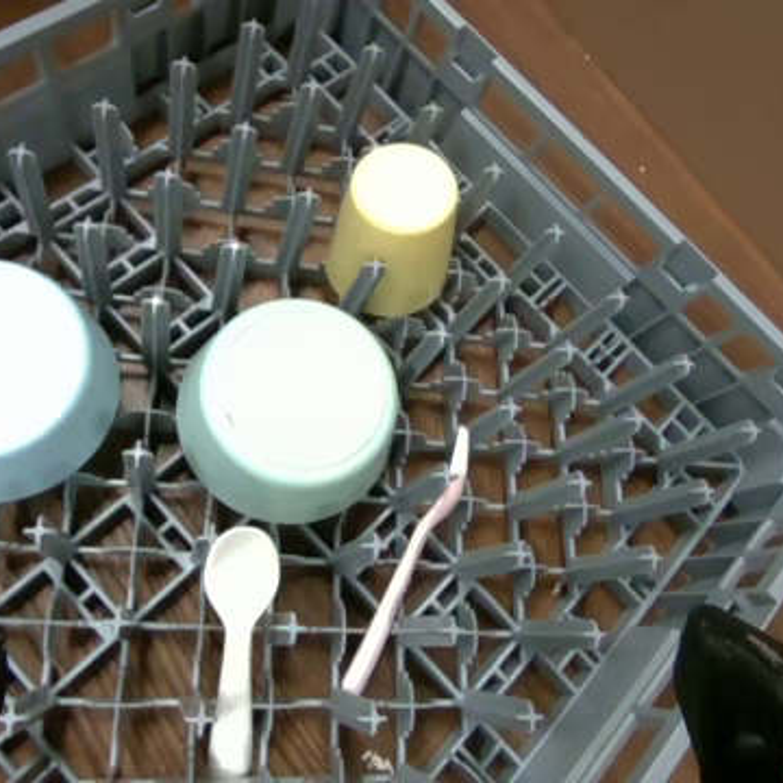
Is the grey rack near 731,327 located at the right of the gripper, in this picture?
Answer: yes
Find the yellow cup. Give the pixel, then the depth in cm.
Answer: 396,218, 37 cm
